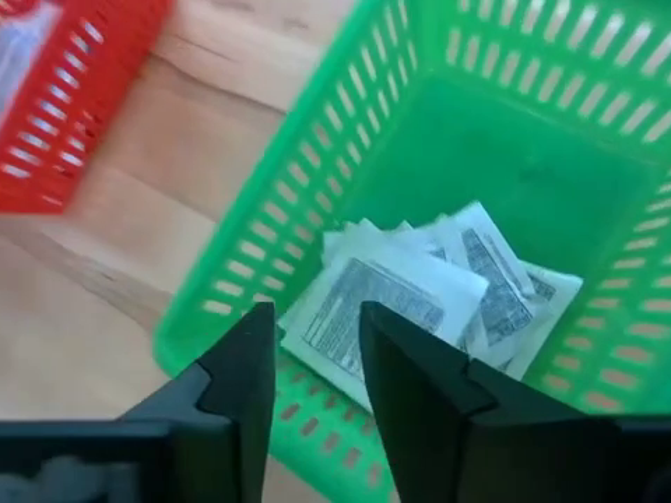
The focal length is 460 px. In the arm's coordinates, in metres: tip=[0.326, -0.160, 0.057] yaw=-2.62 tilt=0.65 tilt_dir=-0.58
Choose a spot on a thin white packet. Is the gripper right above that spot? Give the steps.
Thin white packet: at (390, 274)
Where the gripper would land: (361, 334)
Error right in the picture: about 0.011 m
Error up in the picture: about 0.019 m
Picture right, in the arm's axes = (cos(yaw), sin(yaw)) = (cos(-2.62), sin(-2.62)) = (-0.867, -0.498)
Picture up, in the arm's axes = (-sin(yaw), cos(yaw)) = (0.498, -0.867)
Move = error right * picture right + error up * picture up = 0.011 * (-0.867, -0.498) + 0.019 * (0.498, -0.867) = (0.000, -0.022) m
Target = tip + move = (0.326, -0.160) + (0.000, -0.022) = (0.326, -0.182) m
Distance to move = sqrt(0.000^2 + (-0.022)^2) = 0.022 m
Lined up (within 0.02 m)? 0.022 >= 0.02, so no
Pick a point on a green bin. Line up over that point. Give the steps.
Green bin: at (543, 106)
Where the gripper would land: (361, 334)
Error right in the picture: about 0.065 m
Error up in the picture: about 0.078 m
Picture right, in the arm's axes = (cos(yaw), sin(yaw)) = (cos(-2.62), sin(-2.62)) = (-0.867, -0.498)
Picture up, in the arm's axes = (-sin(yaw), cos(yaw)) = (0.498, -0.867)
Move = error right * picture right + error up * picture up = 0.065 * (-0.867, -0.498) + 0.078 * (0.498, -0.867) = (-0.018, -0.100) m
Target = tip + move = (0.326, -0.160) + (-0.018, -0.100) = (0.308, -0.260) m
Distance to move = sqrt((-0.018)^2 + (-0.100)^2) = 0.102 m
Lined up before moving (within 0.02 m)? 0.102 >= 0.02, so no
